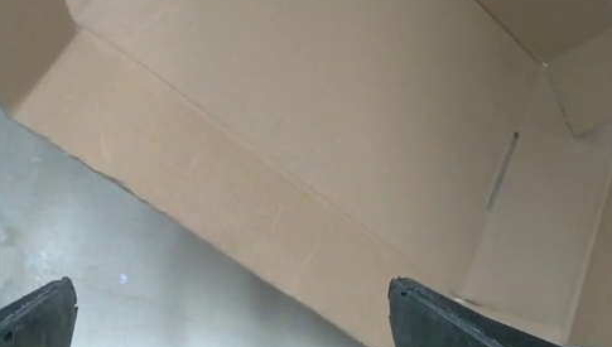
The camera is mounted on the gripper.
Pixel <419, 43> is at a depth of 13.7 inches.
The estimated depth of pixel <234, 20> from the camera is 11.2 inches.
Taking depth into account, pixel <391, 223> and pixel <385, 105> are 2.7 inches apart.
The distance from the camera to pixel <519, 43> exceeds that to pixel <385, 105> by 2.3 inches.
